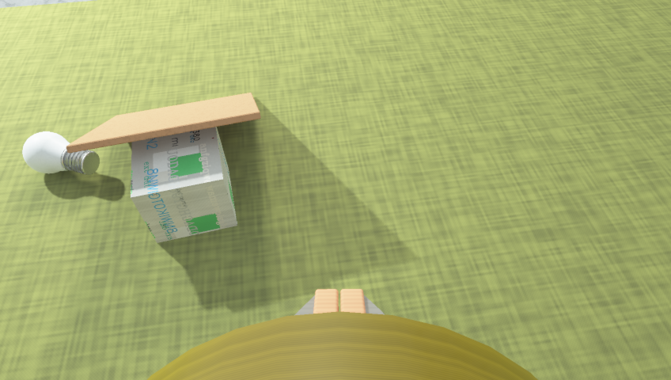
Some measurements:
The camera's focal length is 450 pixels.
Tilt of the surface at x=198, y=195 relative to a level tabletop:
90 deg
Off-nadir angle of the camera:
39 deg
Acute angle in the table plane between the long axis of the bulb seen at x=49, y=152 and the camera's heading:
73 deg
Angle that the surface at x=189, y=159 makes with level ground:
0 deg
